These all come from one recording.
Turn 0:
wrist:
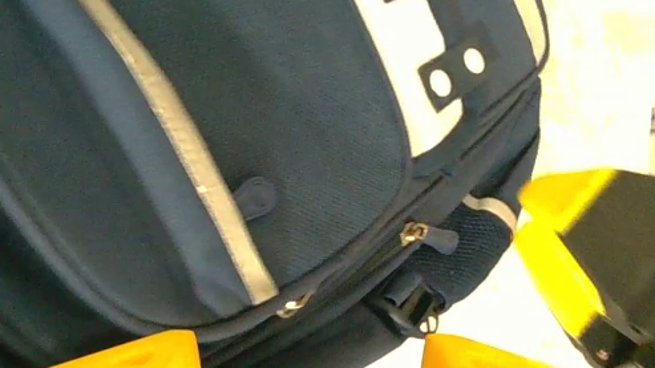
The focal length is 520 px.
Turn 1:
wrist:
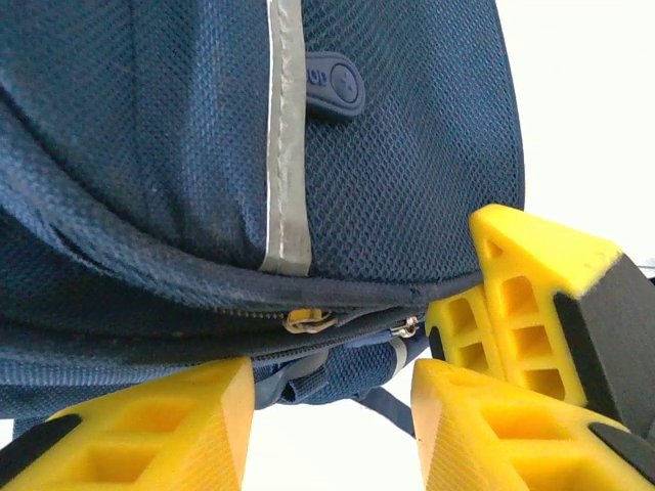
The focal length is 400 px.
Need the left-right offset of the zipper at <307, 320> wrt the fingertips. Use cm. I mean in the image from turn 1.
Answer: 0.5 cm left.
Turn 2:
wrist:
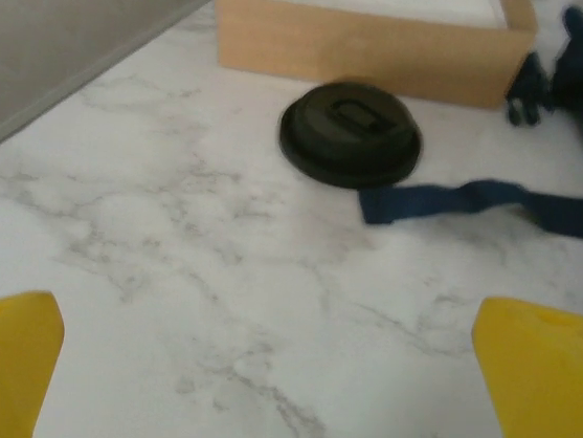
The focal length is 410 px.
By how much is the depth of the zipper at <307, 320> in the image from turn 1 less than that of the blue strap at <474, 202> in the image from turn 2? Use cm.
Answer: 11.9 cm.
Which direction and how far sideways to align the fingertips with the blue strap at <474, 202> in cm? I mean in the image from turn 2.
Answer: 10.6 cm right.
